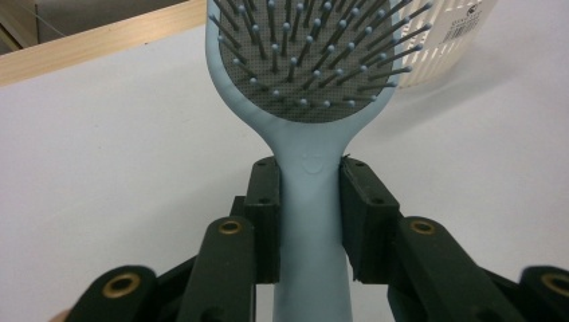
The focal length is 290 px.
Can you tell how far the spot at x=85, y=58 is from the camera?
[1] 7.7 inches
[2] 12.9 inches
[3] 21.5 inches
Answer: 2
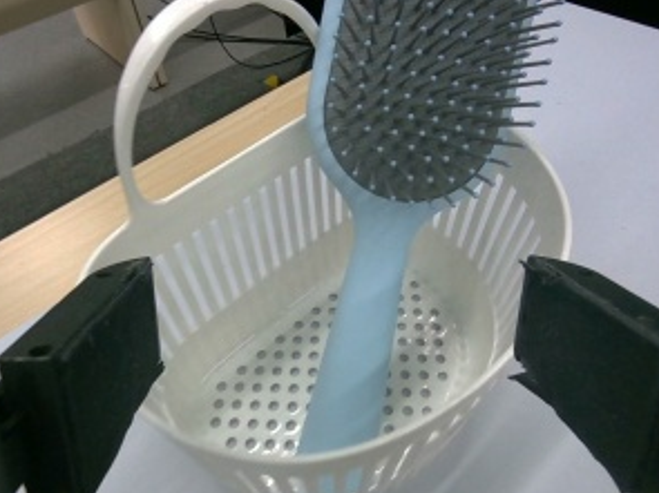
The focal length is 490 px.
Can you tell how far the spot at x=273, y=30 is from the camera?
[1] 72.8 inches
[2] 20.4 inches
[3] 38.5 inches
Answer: 1
